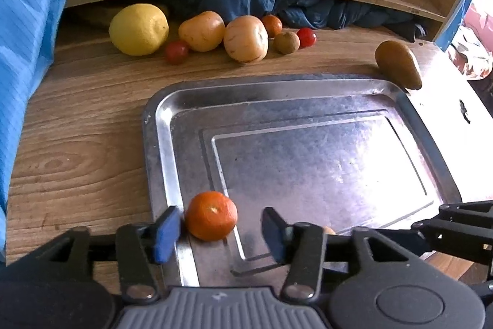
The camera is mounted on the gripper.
Query: To centre the steel tray at pixel (x=159, y=121), which direction would be productive to pan, left or right?
Result: left
Query: Cutting away the image from the bottom up, is the lemon at pixel (x=138, y=29) gone before the small orange tangerine at pixel (x=211, y=215)?
Result: no
Query: Would moving the brown pear at pixel (x=398, y=69) leftward in the camera view bring it horizontally closer to the small orange tangerine at pixel (x=211, y=215)?
Result: yes
Query: Sweeping the brown pear at pixel (x=398, y=69) closer to the small orange tangerine at pixel (x=211, y=215): fingers go on which side of the brown pear at pixel (x=398, y=69), left or right, in the camera view?
Result: right
Query: Turning the picture 90 degrees anticlockwise into portrait, which half would hold the steel tray at pixel (x=159, y=121), the bottom or top?
Result: bottom
Query: Which side of the image centre is crowded by the lemon at pixel (x=138, y=29), right or left?
Result: left
